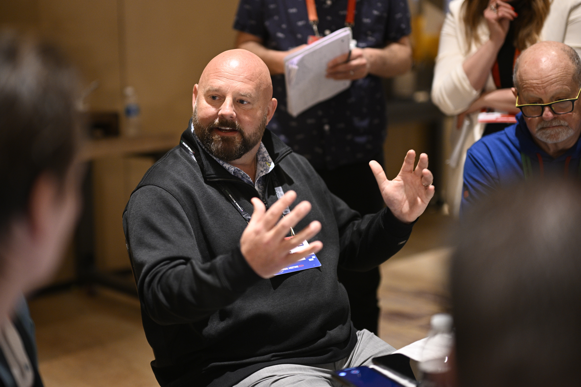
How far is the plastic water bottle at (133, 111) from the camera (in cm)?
411.7
